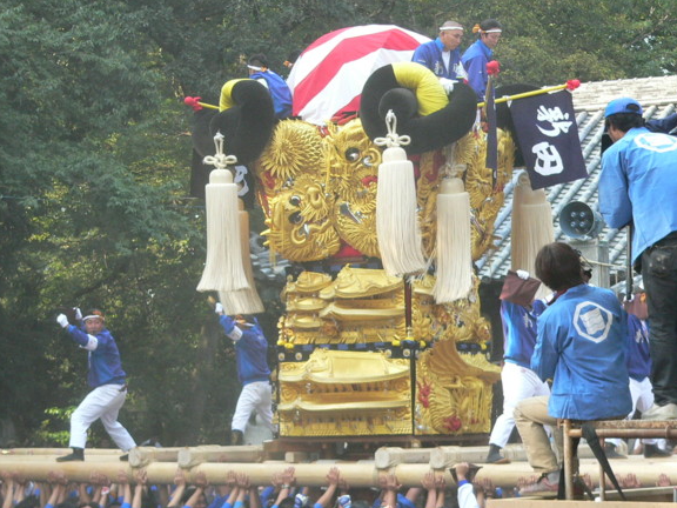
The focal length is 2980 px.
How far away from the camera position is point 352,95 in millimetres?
25870

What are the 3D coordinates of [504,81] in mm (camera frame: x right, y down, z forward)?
(2330, -2413, 41805)

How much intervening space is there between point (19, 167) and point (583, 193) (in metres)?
6.69

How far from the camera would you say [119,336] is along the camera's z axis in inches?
1722

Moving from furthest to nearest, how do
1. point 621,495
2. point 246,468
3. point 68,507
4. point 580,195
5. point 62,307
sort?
1. point 62,307
2. point 580,195
3. point 246,468
4. point 68,507
5. point 621,495

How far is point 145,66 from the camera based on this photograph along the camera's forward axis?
136ft

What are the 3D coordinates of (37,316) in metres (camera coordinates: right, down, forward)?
(-4.22, 0.88, 41.77)

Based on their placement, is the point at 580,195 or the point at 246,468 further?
the point at 580,195

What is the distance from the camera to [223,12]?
4265 centimetres

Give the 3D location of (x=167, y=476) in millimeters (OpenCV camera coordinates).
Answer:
(-1460, 1901, 25437)

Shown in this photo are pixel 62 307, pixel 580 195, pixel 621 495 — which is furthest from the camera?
pixel 62 307

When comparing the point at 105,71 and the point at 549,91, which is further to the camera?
the point at 105,71

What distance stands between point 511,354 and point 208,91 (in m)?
17.6

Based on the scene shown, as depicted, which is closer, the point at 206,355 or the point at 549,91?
the point at 549,91

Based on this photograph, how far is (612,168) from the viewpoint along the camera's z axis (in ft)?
41.6

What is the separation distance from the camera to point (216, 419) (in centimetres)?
4460

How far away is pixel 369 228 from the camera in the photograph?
2491 centimetres

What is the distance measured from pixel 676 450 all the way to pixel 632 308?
1277 millimetres

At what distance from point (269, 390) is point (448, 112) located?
879 cm

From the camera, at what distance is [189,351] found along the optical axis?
4471 centimetres

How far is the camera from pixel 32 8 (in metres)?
37.6

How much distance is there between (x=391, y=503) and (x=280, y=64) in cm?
2032

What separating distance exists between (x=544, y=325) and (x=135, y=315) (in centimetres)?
3286
